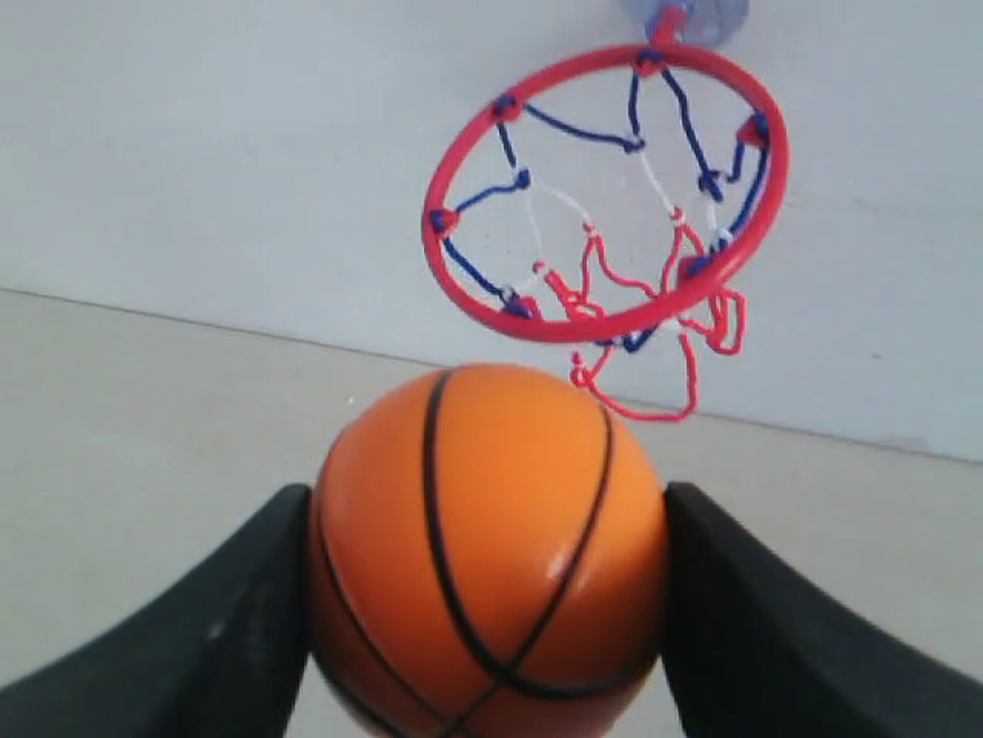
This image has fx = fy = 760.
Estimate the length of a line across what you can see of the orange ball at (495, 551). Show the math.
Real size ≈ 4.8 cm
Edges: (311, 551), (667, 551)
Size in pixels = 667 − 311 = 356 px
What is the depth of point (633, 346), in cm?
37.4
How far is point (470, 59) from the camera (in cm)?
28.9
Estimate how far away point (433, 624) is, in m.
0.09
